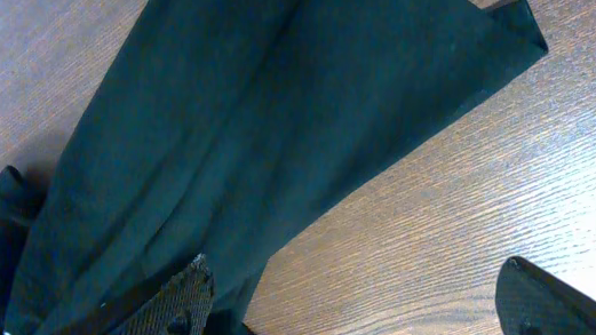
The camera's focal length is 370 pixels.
Seen from the camera, the dark cloth @ x=307, y=55 lies at a depth of 23.7 cm.
The left/right gap between the gripper fingers and the dark cloth @ x=307, y=55 measures 3.1 cm to the left.
